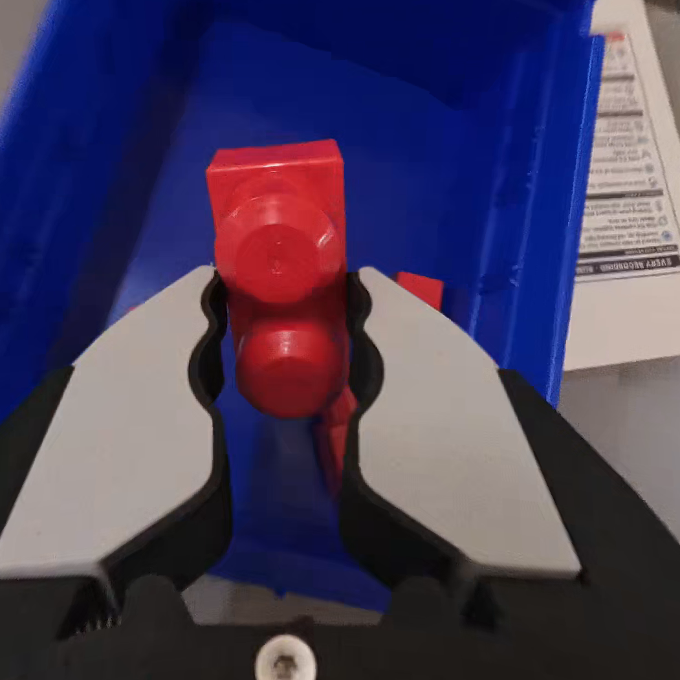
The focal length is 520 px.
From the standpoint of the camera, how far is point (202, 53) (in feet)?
0.921

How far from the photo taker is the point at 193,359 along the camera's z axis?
9.4cm

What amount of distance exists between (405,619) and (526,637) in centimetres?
1.3

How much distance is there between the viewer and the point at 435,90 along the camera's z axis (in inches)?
12.58

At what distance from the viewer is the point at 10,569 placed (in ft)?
0.197

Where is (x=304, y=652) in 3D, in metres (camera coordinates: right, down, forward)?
(-0.004, 0.031, 0.054)

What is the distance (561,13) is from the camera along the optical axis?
0.846 ft

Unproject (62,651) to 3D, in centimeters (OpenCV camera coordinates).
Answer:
(-2.8, 3.0, 5.1)

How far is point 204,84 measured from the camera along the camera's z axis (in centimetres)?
27.9

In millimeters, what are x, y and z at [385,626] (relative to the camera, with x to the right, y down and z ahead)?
(4, 30, 59)

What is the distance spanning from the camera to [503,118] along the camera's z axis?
28.0cm

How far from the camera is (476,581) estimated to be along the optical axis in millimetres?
67

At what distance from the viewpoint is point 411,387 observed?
0.092 meters
